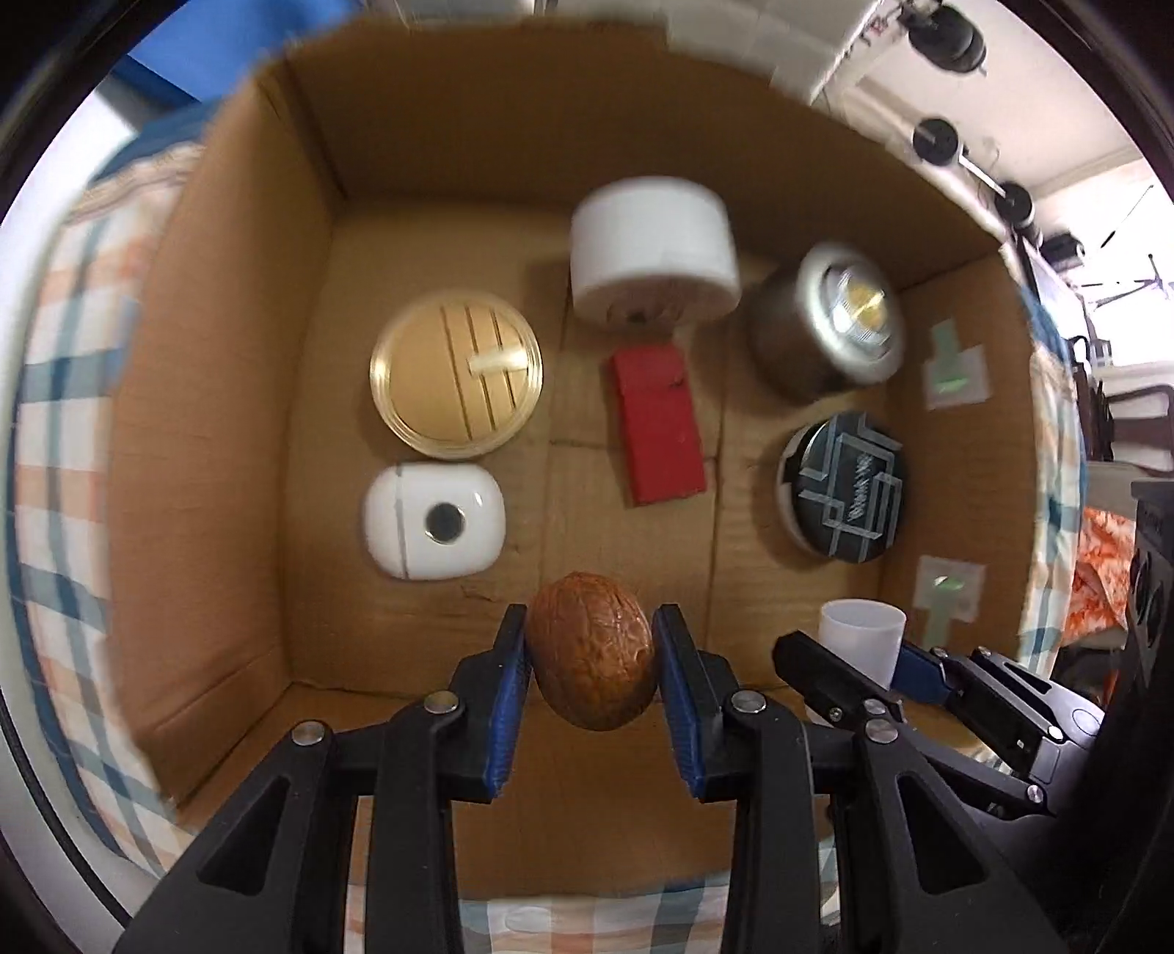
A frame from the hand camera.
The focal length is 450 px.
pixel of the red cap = not found
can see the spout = no
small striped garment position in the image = small striped garment not found
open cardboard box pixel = 221,368
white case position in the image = 434,522
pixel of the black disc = 844,485
